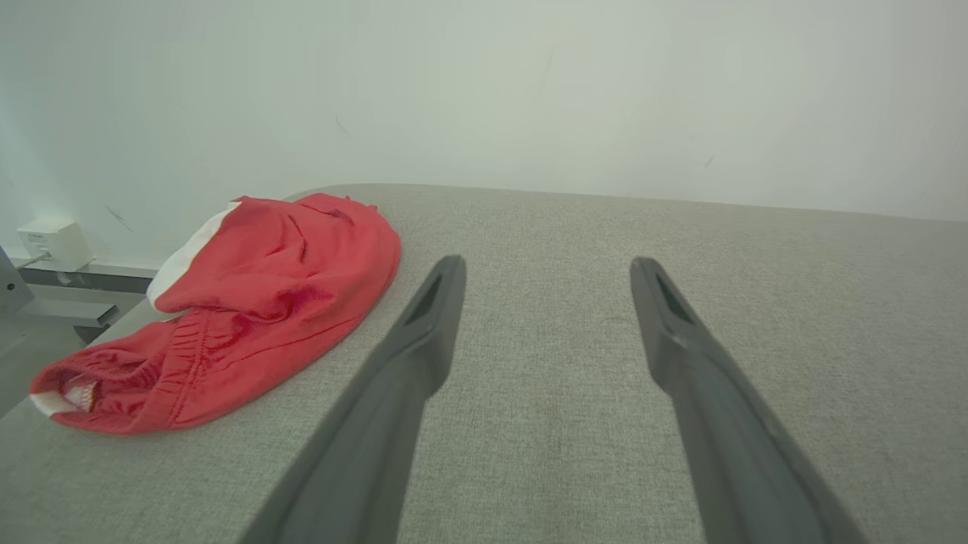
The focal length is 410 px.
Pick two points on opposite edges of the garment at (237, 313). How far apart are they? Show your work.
Actual span ≈ 21.5 cm
Opposite edges: (104, 433), (360, 204)
Span in pixels = sqrt((360 - 104)^2 + (433 - 204)^2) = 343 px
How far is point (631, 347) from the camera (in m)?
0.262
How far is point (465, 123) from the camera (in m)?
0.633
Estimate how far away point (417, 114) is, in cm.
62.9
